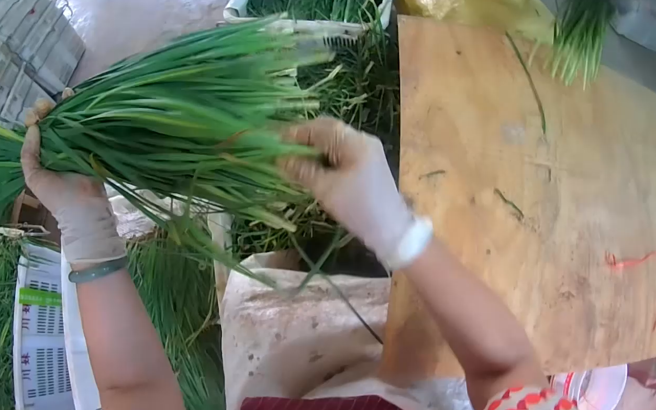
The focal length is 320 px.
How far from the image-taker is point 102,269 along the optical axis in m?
0.231

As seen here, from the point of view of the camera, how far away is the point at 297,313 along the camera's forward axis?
41.9 cm

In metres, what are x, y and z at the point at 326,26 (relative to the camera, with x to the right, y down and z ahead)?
(0.005, -0.456, 0.730)

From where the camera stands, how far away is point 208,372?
622mm

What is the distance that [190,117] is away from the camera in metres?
0.206

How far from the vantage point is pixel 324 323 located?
39.8 centimetres

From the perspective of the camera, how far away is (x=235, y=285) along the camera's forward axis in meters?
0.467

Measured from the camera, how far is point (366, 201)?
234 millimetres

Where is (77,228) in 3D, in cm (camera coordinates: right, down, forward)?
(-21.9, 1.7, 22.0)

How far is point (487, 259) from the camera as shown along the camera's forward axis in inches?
14.93

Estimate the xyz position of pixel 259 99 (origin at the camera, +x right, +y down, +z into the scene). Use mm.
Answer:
(-64, -102, 293)

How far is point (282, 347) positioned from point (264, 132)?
29.0 cm

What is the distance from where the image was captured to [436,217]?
0.402 meters
